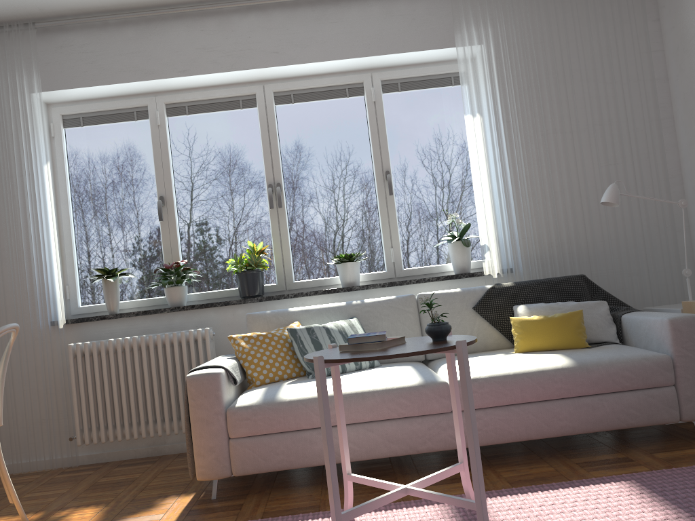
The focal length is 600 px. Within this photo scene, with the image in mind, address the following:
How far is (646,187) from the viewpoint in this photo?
3.94 meters

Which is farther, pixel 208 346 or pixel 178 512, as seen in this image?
pixel 208 346

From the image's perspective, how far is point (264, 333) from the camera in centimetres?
332

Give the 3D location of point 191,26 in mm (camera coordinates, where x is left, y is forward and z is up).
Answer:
(1037, 4005, 1626)

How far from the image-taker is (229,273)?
419 cm

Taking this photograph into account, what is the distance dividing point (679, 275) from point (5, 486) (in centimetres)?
398

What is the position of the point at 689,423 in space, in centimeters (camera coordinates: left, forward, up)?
(-180, 317, -80)

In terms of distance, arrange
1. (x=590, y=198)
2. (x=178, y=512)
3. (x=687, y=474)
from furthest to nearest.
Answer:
(x=590, y=198), (x=178, y=512), (x=687, y=474)

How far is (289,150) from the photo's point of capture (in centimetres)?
424

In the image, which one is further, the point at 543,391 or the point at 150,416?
the point at 150,416

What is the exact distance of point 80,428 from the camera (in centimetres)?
367

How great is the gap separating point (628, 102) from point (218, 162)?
9.12ft

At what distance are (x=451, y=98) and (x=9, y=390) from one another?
352 centimetres

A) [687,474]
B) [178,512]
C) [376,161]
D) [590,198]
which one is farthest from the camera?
[376,161]

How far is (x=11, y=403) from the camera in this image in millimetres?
3809

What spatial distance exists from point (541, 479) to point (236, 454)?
4.44 feet

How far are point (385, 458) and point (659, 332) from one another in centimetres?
150

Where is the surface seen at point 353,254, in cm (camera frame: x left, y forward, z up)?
(-4, 398, 11)

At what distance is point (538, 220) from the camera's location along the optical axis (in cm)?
389

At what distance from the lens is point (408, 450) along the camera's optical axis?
2768 millimetres

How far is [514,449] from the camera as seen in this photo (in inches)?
121

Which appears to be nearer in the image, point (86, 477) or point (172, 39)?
point (86, 477)

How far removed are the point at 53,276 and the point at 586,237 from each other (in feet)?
11.2
